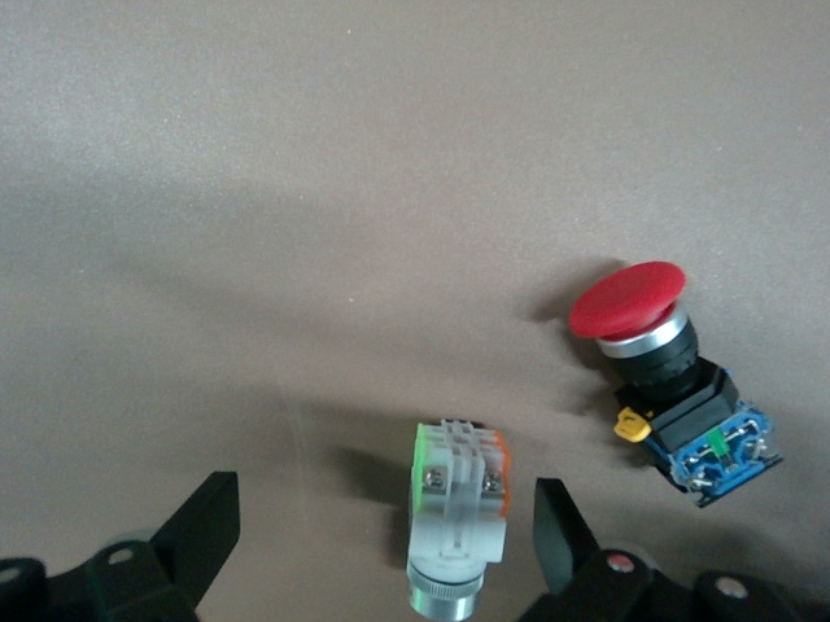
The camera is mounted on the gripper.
[INFO] fingertips → the yellow-capped button at x=632, y=426: 8.5 centimetres
